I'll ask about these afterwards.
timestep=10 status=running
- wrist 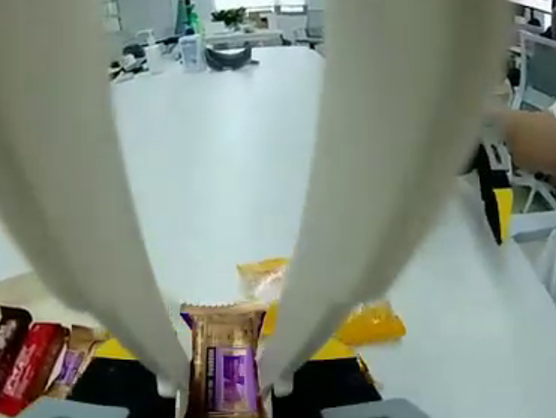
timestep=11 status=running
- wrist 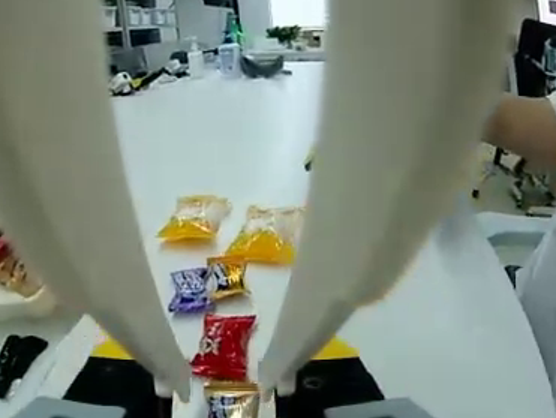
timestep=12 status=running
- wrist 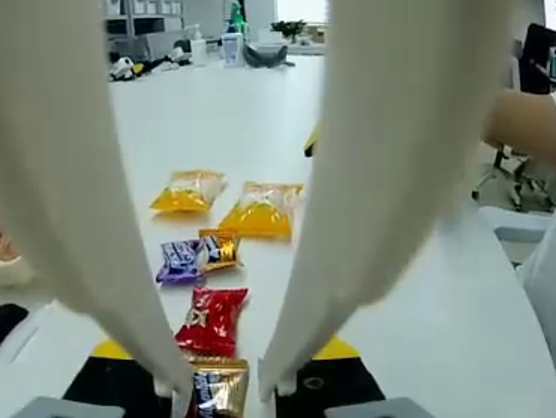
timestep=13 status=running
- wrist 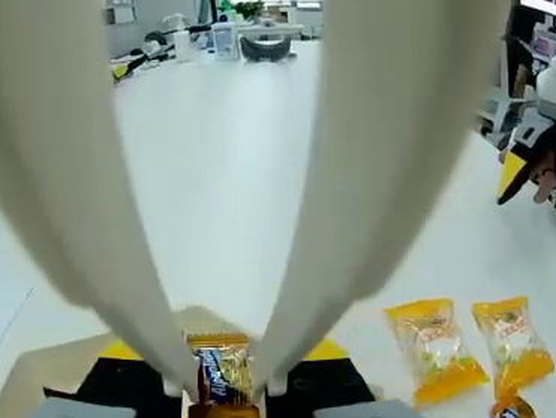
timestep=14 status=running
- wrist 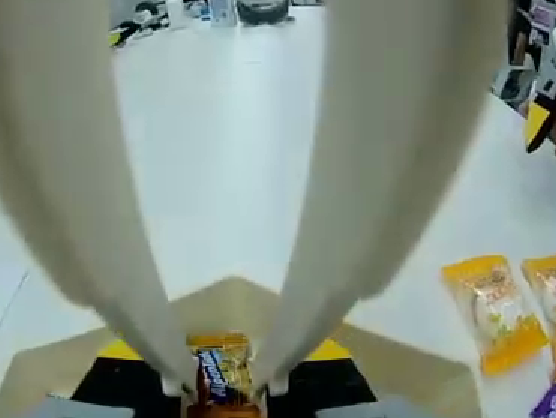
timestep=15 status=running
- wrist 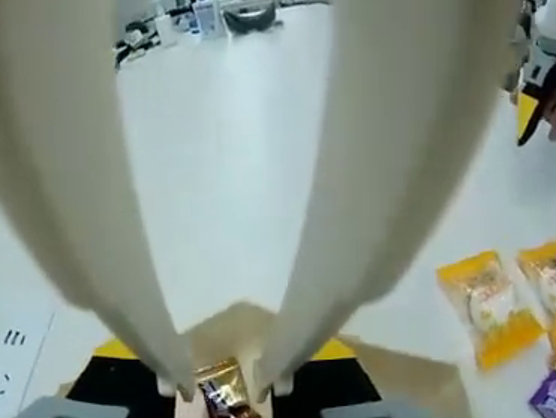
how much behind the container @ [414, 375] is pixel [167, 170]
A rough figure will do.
7 inches.

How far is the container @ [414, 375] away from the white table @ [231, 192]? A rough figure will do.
8 inches.

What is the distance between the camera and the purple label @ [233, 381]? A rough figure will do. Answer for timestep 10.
4 inches.

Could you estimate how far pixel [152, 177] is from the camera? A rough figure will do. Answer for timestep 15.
12 inches.

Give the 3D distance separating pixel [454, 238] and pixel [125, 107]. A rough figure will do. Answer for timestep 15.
22 inches.

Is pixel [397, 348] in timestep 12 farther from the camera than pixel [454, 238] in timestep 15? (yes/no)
No.

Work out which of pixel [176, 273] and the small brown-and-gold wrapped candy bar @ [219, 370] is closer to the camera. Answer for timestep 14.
The small brown-and-gold wrapped candy bar @ [219, 370].

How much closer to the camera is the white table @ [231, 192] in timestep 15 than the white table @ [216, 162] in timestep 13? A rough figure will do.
4 inches.

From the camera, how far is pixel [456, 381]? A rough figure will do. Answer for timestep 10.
7 inches.

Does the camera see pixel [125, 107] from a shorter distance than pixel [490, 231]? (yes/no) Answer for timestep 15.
No.

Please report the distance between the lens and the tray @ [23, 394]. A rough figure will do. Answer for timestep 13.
4 inches.

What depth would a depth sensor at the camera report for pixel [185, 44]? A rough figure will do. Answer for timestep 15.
37 inches.

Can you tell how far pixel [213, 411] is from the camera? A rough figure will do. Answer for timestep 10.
3 inches.

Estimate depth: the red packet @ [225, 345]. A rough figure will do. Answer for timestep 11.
6 inches.

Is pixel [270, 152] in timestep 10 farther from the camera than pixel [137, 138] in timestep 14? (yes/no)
Yes.

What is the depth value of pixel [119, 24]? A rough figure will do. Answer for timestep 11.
106 inches.

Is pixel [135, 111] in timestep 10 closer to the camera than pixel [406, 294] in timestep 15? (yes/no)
No.

